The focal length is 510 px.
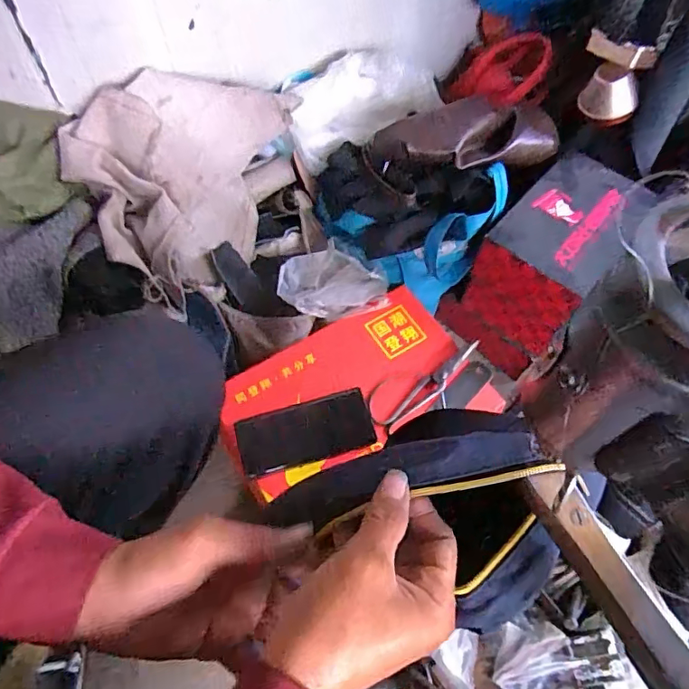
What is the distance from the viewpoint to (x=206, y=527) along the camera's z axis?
291 millimetres

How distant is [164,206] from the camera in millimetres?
544

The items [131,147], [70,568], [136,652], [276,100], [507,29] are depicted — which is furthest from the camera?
[507,29]

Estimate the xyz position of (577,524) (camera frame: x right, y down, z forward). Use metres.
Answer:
(0.122, 0.094, 0.269)

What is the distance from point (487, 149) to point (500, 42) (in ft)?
0.86

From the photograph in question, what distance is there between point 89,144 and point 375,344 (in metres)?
0.39

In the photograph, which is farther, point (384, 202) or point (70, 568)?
point (384, 202)

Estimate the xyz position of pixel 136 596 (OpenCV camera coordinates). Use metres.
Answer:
(-0.112, 0.136, 0.277)

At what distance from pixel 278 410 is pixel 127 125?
1.160 feet

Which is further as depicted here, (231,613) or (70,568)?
(231,613)

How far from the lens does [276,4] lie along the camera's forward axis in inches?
24.60

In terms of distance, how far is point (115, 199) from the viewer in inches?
21.47

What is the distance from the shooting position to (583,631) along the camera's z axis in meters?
0.51

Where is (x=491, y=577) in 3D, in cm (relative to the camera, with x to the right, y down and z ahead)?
(8.2, 13.1, 28.8)

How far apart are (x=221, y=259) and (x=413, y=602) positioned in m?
0.53

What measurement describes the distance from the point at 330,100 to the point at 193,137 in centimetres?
19.2

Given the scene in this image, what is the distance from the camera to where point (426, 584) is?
26.8 cm

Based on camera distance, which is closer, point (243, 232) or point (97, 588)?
point (97, 588)

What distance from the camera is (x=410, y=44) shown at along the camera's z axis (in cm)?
82.5

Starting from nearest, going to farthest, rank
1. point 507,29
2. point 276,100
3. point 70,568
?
1. point 70,568
2. point 276,100
3. point 507,29

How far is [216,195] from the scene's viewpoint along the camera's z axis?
2.134 ft

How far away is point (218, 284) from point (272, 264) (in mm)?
79

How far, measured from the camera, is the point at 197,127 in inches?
23.48
